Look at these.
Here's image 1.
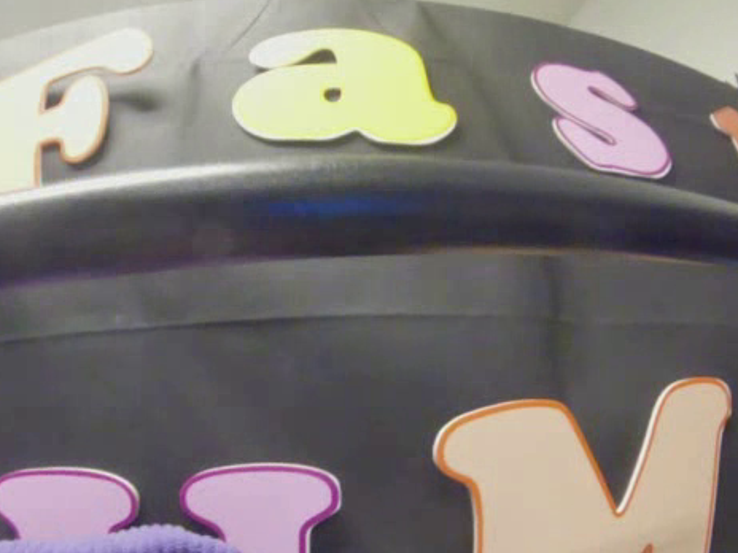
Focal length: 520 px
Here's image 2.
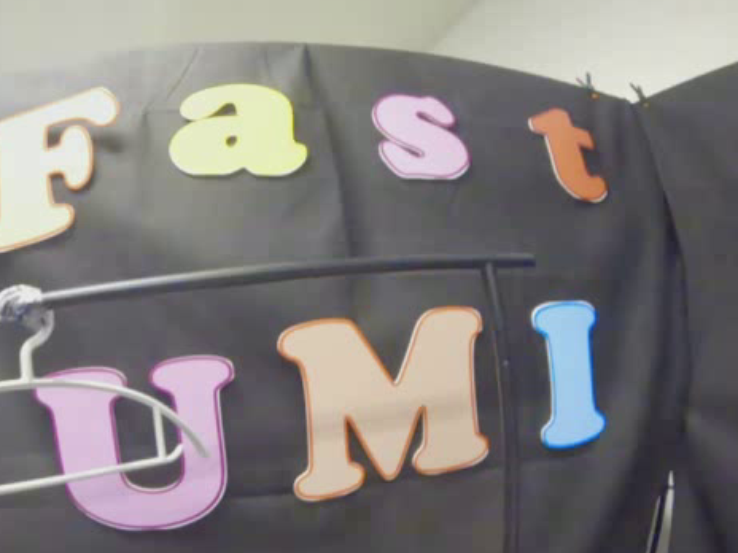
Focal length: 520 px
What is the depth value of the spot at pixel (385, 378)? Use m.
0.787 meters.
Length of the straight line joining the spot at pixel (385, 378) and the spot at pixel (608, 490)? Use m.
0.569 meters.
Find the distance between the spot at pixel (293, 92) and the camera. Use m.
0.930 meters.
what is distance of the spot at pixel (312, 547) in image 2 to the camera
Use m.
0.683 meters.
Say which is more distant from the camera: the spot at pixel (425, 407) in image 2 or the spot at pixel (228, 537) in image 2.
The spot at pixel (425, 407) in image 2.
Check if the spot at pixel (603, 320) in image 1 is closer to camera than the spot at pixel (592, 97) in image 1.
Yes.
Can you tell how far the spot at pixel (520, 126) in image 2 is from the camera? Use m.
1.082 meters.
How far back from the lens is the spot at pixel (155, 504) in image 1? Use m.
0.331 meters.
